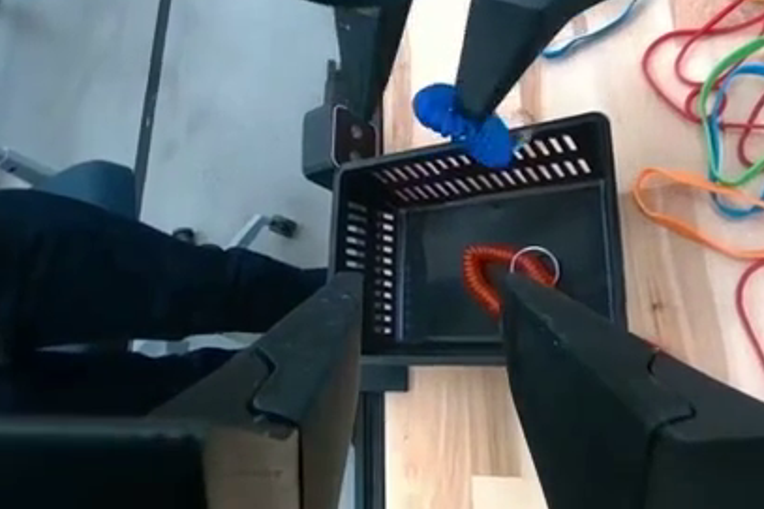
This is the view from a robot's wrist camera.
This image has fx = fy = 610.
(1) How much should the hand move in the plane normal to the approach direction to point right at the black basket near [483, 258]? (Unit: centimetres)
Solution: right by 5.0, then down by 9.8
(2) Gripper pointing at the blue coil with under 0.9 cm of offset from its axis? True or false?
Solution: false
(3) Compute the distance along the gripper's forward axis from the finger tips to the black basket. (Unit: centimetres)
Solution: 21.3
